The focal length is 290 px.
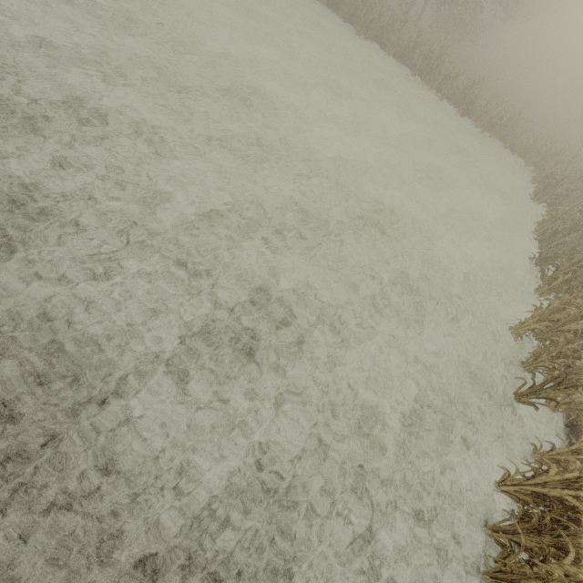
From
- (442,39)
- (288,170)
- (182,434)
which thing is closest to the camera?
(182,434)

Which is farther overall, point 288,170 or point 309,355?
point 288,170

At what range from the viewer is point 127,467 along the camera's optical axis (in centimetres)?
318

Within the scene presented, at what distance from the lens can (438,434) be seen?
205 inches

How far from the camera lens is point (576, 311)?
23.1 ft

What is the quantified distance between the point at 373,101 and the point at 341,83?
1872 millimetres

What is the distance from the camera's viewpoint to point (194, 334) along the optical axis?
427cm

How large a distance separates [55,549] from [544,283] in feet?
43.7

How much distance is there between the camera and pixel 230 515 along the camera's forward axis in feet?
11.0

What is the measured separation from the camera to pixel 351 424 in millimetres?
4594

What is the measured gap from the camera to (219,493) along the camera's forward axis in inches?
134

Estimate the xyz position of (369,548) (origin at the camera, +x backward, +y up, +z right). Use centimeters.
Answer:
(-377, -333, 101)

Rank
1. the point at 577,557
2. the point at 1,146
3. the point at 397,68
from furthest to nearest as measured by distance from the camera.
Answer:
the point at 397,68, the point at 1,146, the point at 577,557

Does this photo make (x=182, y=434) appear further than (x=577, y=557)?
No

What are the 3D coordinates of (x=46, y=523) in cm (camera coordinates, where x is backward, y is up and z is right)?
(-272, -216, -228)

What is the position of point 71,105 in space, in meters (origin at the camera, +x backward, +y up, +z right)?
(-5.54, 3.54, -4.18)

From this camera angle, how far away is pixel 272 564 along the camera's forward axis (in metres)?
3.28

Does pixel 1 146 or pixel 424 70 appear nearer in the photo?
pixel 1 146

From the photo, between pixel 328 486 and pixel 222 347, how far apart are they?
7.91 feet

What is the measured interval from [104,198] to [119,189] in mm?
332

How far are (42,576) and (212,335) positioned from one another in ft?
9.10

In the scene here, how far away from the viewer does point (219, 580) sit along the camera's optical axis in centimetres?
302

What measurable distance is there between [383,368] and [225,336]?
304 centimetres
